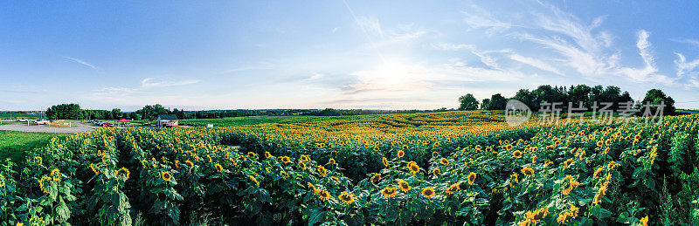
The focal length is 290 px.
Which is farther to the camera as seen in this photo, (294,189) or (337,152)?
(337,152)

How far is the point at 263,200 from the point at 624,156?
549 cm

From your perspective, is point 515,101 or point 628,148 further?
point 515,101

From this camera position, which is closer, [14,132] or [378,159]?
[378,159]

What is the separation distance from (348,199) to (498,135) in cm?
905

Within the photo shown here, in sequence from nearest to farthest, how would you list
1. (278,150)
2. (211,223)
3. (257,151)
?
(211,223) < (278,150) < (257,151)

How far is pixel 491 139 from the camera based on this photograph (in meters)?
9.58

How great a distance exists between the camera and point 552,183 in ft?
10.7

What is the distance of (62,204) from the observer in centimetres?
367

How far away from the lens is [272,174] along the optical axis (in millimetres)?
4023

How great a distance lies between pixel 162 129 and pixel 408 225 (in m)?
14.4

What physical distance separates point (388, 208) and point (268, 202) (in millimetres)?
1926

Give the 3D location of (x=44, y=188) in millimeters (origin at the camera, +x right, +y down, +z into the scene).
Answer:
(-3802, 936, 3592)

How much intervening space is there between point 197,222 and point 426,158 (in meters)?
5.36

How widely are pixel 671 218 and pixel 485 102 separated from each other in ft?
272

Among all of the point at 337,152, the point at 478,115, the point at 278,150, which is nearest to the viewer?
the point at 337,152

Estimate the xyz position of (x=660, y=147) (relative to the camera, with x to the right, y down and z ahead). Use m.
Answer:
(5.36, 0.59, 4.97)

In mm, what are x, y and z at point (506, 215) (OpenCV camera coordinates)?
(1939, 1264, 3566)

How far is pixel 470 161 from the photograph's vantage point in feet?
15.3

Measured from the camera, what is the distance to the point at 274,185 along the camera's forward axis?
413 centimetres

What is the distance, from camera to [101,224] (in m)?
3.90

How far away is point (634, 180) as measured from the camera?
15.1 ft

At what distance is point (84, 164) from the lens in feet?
17.7
